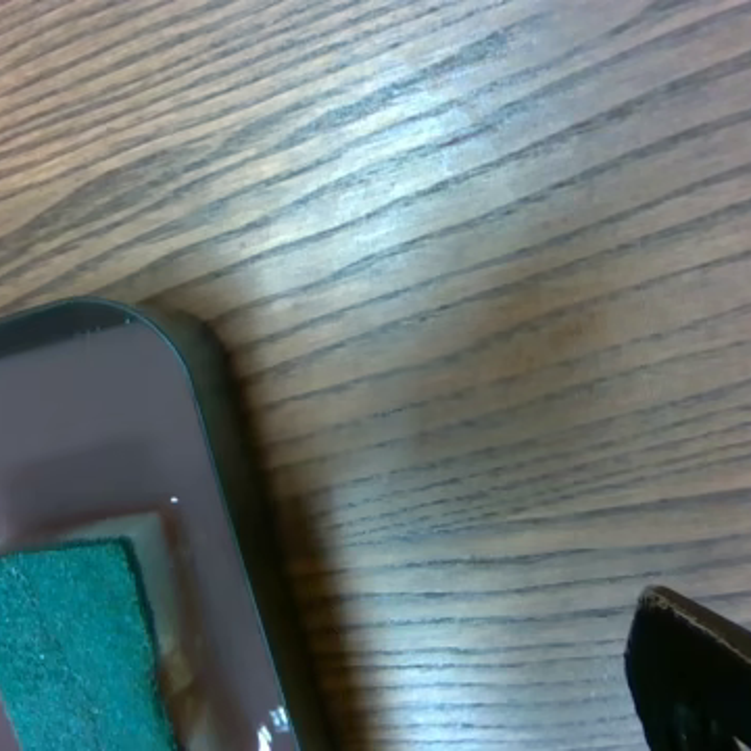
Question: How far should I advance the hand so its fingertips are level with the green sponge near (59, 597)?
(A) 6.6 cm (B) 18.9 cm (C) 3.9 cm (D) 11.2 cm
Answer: A

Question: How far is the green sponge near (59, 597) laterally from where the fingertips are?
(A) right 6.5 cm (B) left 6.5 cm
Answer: B

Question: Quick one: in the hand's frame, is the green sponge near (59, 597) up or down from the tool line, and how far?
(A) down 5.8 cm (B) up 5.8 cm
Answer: A

